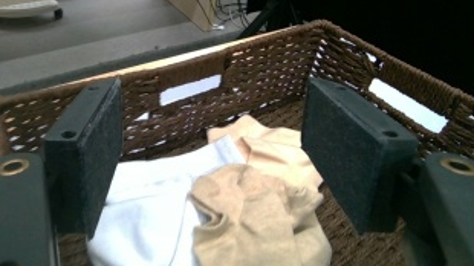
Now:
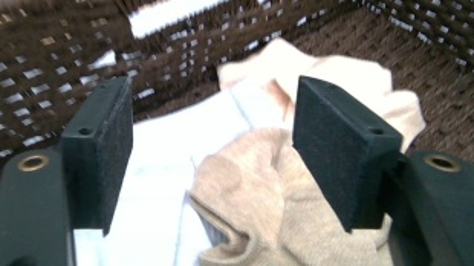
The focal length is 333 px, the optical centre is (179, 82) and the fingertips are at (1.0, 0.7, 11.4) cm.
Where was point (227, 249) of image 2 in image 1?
[209, 223]
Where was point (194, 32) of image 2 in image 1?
[195, 106]
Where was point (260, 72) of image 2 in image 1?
[234, 134]
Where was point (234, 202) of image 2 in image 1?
[215, 200]
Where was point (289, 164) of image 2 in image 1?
[247, 183]
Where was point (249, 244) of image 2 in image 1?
[222, 219]
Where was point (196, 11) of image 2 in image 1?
[197, 93]
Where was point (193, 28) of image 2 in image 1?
[194, 103]
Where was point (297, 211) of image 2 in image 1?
[250, 206]
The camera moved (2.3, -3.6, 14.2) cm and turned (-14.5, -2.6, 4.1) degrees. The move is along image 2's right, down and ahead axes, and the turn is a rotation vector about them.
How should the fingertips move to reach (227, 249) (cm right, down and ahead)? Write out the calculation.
Match in image 1: (209, 223)
Lens distortion: small
Corrected for the turn = (209, 223) rotated by (14.5, 2.6, -4.1) degrees = (228, 129)
Parallax in y = 129 - 249 = -120 px
Pixels from centre = 129 - 82 = 47 px
Depth = (focal length * move down - pixels from centre * move ahead) / parallax = (333 * (-3.6) - 47 * 14.2) / (-120) = (-1198.8 - 667.4) / (-120) = -1866.2 / (-120) = 15.6 cm
Right of the camera = (x - centre x) * depth / focal length = (227 - 179) * 15.6 / 333 = 2.2 cm
Down from the camera = (y - centre y) * depth / focal length = (249 - 82) * 15.6 / 333 = 7.8 cm
From the fingertips = (right, down, depth) - fingertips = (2.2, 7.8, 15.6) - (1.0, 0.7, 11.4) = (1.2, 7.1, 4.2) cm
Between the fingers? no
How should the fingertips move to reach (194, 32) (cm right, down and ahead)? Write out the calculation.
Match in image 1: (195, 106)
Lens distortion: small
Corrected for the turn = (195, 106) rotated by (14.5, 2.6, -4.1) degrees = (209, 19)
Parallax in x = 209 - 194 = 15 px
Pixels from centre = 209 - 179 = 30 px
Depth = (focal length * move right - pixels from centre * move ahead) / parallax = (333 * 2.3 - 30 * 14.2) / 15 = (765.9 - 426) / 15 = 339.9 / 15 = 22.7 cm
Right of the camera = (x - centre x) * depth / focal length = (194 - 179) * 22.7 / 333 = 1.0 cm
Down from the camera = (y - centre y) * depth / focal length = (32 - 82) * 22.7 / 333 = -3.4 cm
From the fingertips = (right, down, depth) - fingertips = (1.0, -3.4, 22.7) - (1.0, 0.7, 11.4) = (0.0, -4.1, 11.3) cm
Between the fingers? no
